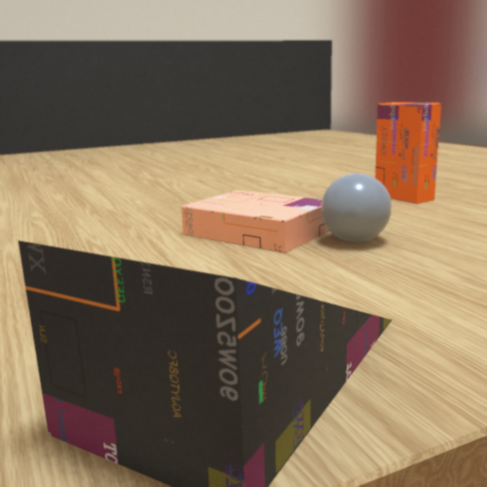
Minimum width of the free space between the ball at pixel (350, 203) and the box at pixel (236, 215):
0.4 centimeters
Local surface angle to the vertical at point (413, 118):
0 degrees
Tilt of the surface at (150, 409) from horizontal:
90 degrees
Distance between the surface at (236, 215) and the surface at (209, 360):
29.5 centimeters
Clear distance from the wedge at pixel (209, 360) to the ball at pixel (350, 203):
11.4 centimeters
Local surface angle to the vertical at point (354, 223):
13 degrees
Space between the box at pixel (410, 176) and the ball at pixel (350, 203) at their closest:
13.1 centimeters
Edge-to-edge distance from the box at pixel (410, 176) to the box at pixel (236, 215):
13.6 centimeters
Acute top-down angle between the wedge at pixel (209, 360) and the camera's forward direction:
31 degrees
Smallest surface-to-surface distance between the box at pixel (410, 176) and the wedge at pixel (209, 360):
29.8 centimeters
